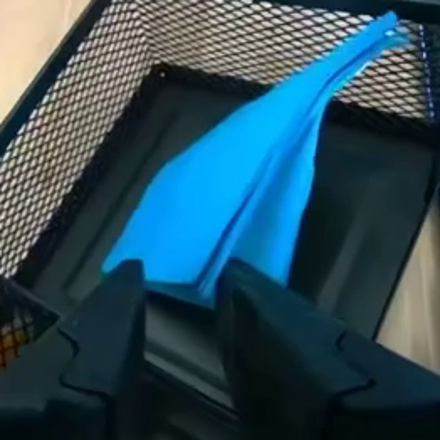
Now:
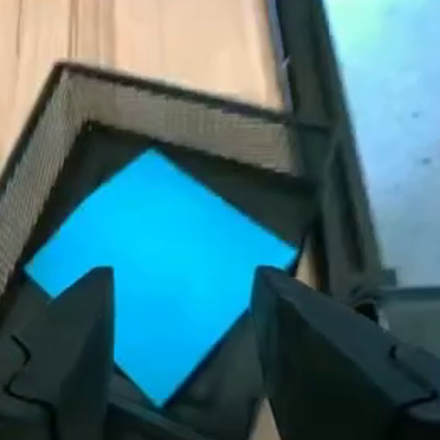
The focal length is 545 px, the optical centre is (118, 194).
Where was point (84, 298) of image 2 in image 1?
on the gripper
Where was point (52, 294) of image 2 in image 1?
on the gripper
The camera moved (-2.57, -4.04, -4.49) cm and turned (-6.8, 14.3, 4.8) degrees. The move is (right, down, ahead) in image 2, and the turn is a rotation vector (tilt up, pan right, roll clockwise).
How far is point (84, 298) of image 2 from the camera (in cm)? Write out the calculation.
In image 1: it moves with the camera, so can't triangulate
Depth by eye ≈ 8.3 cm
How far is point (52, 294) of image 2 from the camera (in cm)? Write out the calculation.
In image 1: it moves with the camera, so can't triangulate
Depth by eye ≈ 8.8 cm
